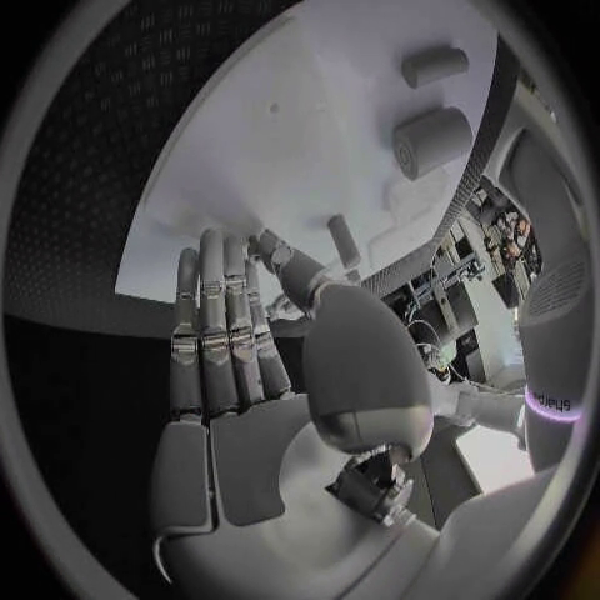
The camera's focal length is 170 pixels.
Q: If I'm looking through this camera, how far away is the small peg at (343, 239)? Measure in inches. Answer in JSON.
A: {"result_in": 5.2}
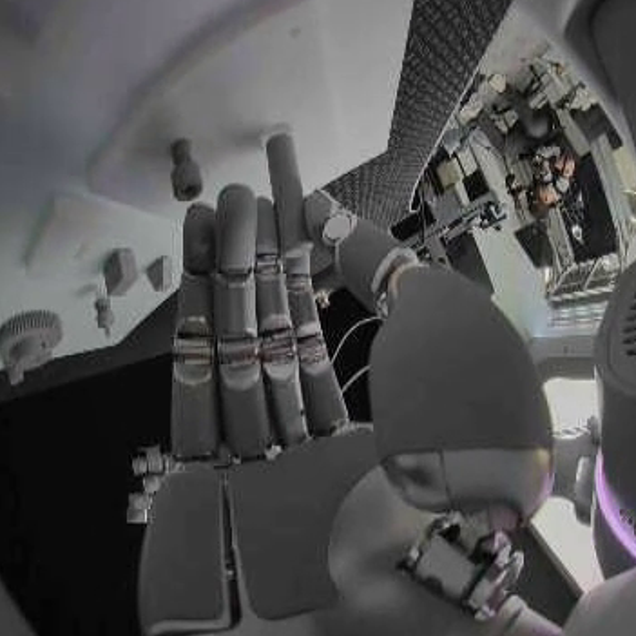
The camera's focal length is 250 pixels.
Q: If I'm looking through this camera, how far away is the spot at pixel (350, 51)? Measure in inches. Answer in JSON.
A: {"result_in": 3.4}
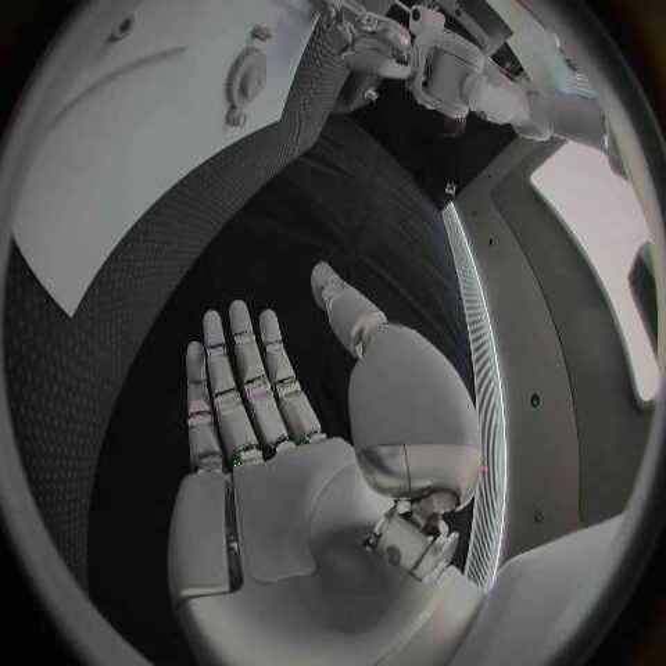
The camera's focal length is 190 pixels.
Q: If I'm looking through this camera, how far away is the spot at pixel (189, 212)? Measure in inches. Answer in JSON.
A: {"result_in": 7.0}
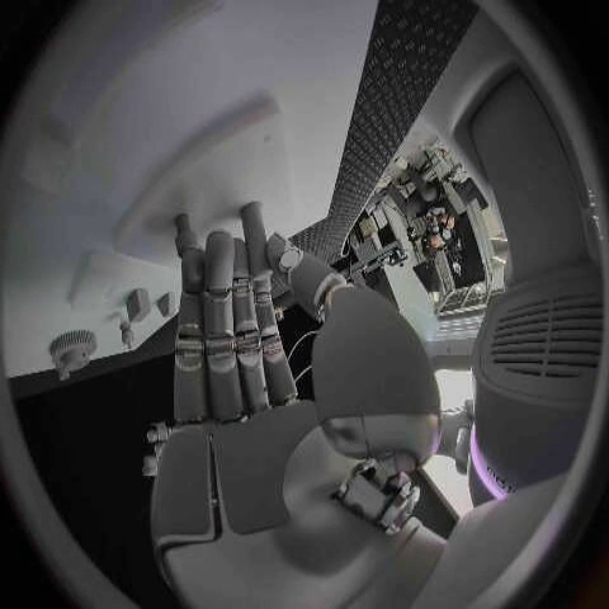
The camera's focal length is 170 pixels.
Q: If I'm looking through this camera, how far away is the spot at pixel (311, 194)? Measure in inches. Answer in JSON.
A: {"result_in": 6.0}
